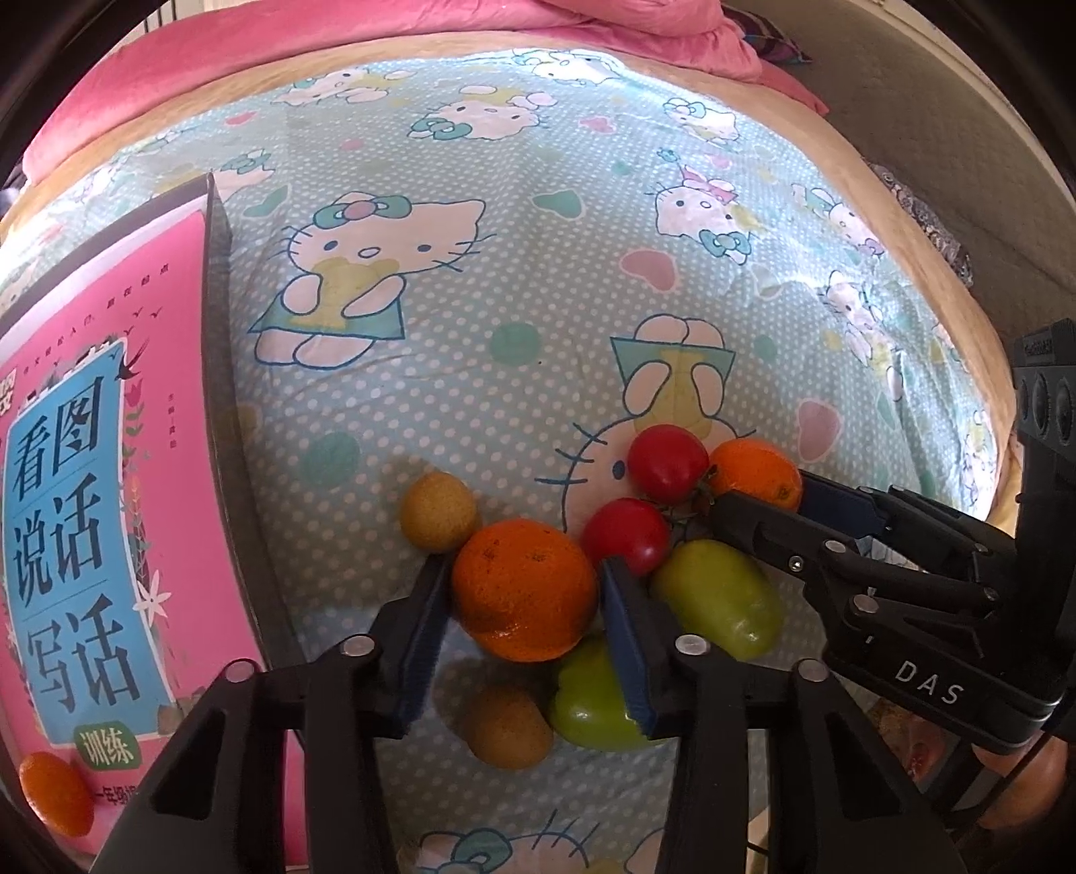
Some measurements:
When the large orange near (x=524, y=587) is moved to the small orange near (x=752, y=465), does it go right or left in the photo?
(A) left
(B) right
Answer: (B) right
The large orange near (x=524, y=587) wider than 8 cm?
(A) Yes
(B) No
Answer: (B) No
